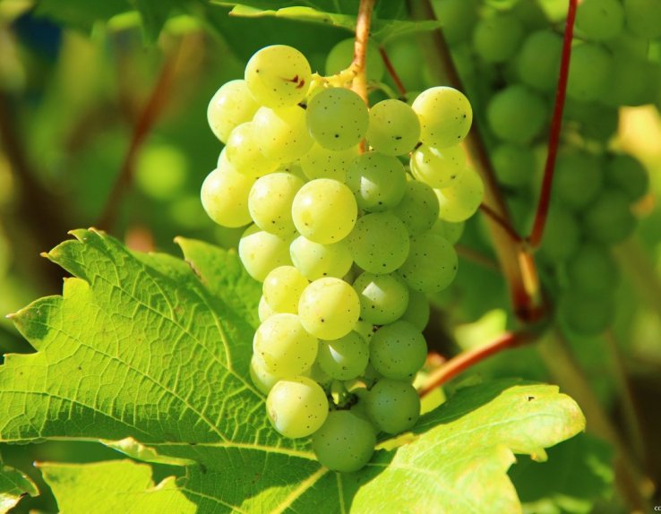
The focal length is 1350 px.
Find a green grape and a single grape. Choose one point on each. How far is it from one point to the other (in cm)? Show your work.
Green grape: pixel (278, 76), depth ≈ 31.3 cm
Single grape: pixel (324, 210), depth ≈ 31.3 cm
Difference across the image ≈ 3.3 cm
Depth difference = 31.3 - 31.3 = 0.0 cm
Straight-line distance = √(difference across the image² + depth difference²) = √(3.3² + 0.0²) = 3.3 cm
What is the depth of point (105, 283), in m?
0.34
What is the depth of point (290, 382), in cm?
32.9
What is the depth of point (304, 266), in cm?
32.6
